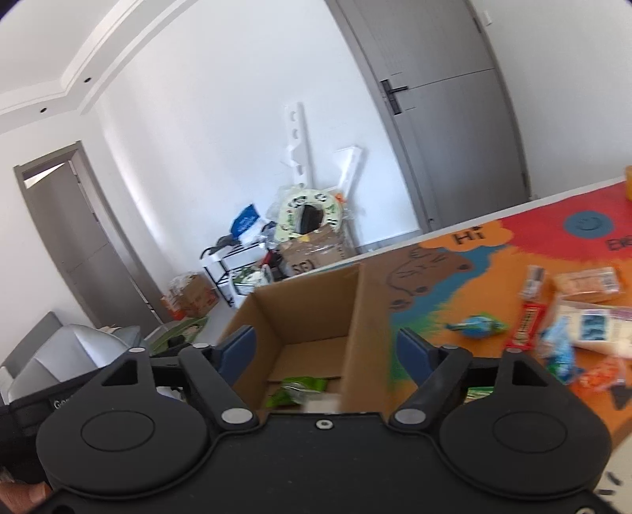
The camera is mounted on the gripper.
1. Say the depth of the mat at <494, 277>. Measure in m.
0.34 meters
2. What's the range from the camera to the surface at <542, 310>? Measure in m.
0.24 meters
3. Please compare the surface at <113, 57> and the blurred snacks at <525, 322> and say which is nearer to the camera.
the blurred snacks at <525, 322>
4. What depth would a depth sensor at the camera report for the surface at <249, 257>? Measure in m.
2.18 meters
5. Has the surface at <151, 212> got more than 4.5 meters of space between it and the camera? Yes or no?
no
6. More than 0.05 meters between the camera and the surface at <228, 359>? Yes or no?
yes
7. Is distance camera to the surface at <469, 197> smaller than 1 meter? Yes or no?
no
